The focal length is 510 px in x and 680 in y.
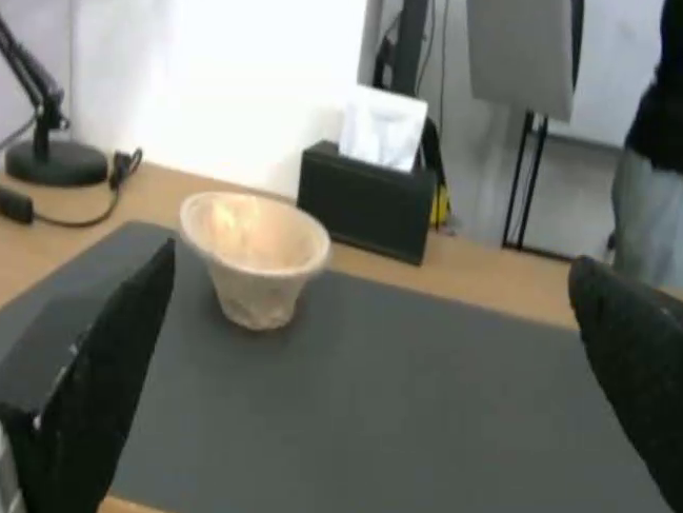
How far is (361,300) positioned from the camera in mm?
619

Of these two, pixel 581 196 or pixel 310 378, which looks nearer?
pixel 310 378

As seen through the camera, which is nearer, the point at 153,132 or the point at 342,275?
the point at 342,275

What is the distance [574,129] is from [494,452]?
2.701 m

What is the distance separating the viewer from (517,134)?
3.142 meters

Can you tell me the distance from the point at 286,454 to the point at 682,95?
131.2 centimetres

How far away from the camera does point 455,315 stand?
63.5 centimetres

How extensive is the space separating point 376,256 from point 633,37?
2.513 metres

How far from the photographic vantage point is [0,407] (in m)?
0.076

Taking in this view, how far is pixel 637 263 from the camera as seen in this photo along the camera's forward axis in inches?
52.66

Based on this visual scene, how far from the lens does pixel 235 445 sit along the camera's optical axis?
1.236ft

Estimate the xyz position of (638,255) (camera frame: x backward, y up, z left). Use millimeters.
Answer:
(-1345, 2, -770)

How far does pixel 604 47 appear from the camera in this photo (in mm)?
2687

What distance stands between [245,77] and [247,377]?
571 millimetres

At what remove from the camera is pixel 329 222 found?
0.769 meters

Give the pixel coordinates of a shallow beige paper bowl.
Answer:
(255, 256)

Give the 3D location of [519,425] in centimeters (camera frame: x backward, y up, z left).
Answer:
(-46.8, -11.5, -16.2)

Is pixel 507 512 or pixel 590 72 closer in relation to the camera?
pixel 507 512
